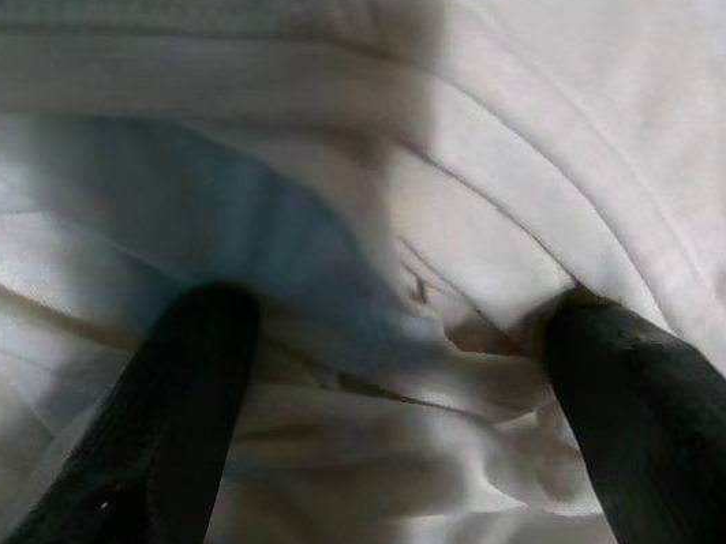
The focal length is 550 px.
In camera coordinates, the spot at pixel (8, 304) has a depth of 9.0 cm.
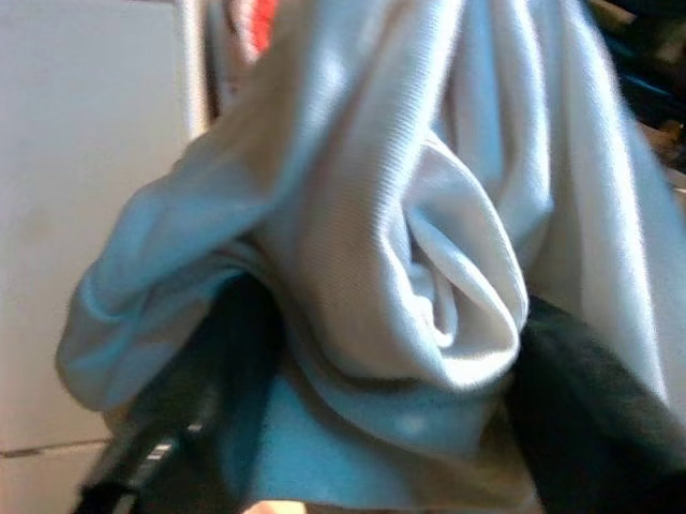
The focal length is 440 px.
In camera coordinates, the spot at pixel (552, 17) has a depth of 8.5 cm.
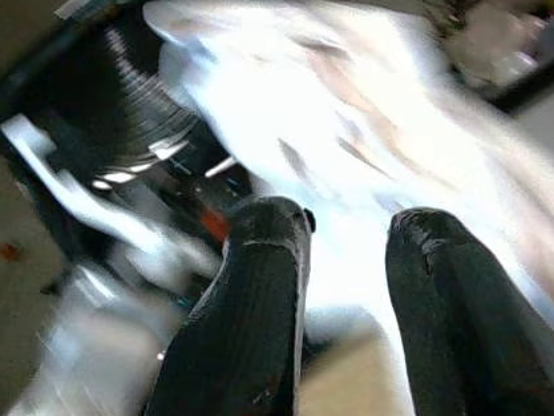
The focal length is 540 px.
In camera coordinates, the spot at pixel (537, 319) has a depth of 6.7 cm.
